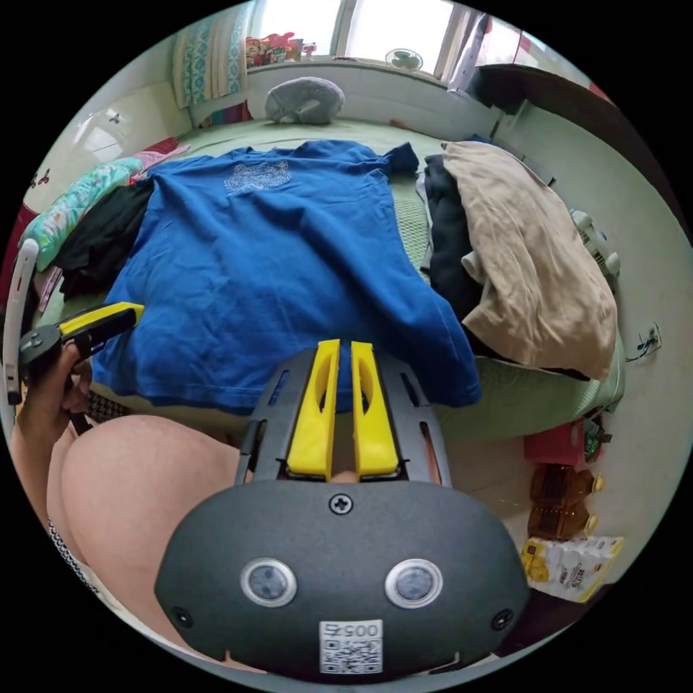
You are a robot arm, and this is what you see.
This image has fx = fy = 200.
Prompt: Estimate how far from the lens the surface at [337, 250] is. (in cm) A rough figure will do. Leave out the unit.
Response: 19

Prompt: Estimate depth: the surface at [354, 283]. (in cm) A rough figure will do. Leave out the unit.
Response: 18

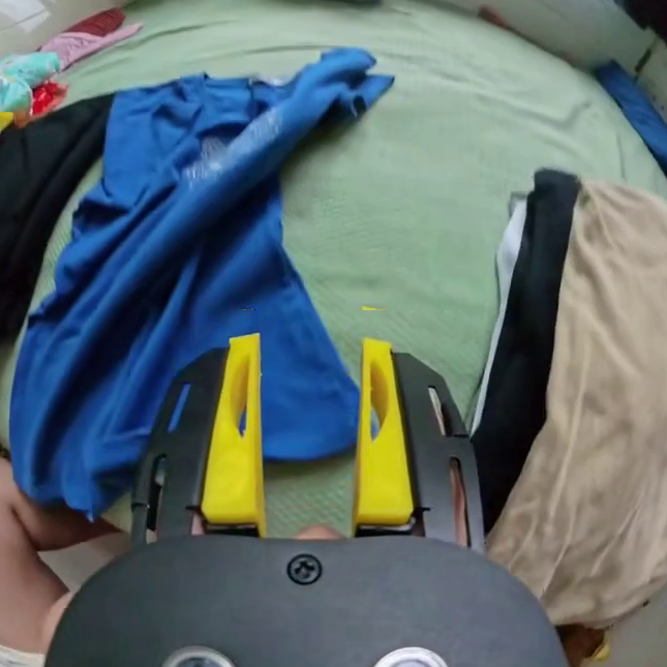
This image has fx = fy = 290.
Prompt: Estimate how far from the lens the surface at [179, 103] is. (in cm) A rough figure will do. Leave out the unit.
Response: 26

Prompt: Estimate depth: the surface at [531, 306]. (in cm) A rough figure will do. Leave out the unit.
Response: 18

